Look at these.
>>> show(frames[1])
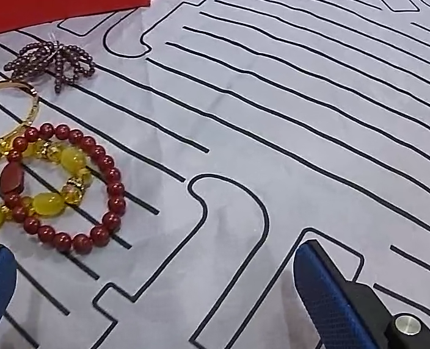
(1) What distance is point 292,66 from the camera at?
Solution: The depth is 7.9 inches.
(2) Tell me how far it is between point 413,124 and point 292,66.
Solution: That's roughly 2.9 inches.
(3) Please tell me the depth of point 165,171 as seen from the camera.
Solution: I'd estimate 6.5 inches.
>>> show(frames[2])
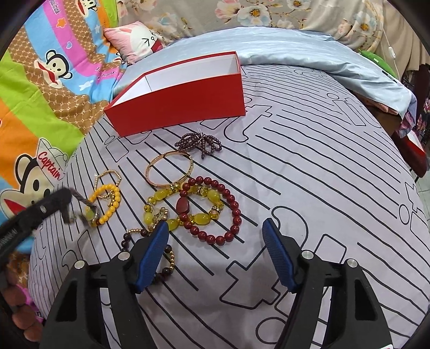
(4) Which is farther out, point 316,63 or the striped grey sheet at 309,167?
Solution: It's point 316,63.
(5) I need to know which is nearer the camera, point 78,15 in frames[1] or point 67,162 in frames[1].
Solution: Point 67,162 in frames[1] is closest.
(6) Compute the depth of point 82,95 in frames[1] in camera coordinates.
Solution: Point 82,95 in frames[1] sits about 7.7 inches away.
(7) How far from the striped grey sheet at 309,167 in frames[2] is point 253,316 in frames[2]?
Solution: It comes to 5.9 inches.
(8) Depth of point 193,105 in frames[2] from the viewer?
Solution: Roughly 8.4 inches from the viewpoint.
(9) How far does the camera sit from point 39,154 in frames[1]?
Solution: Roughly 6.7 inches.
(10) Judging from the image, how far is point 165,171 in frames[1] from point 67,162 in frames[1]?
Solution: About 1.8 inches.
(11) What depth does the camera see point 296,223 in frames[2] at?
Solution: That's 5.0 inches.
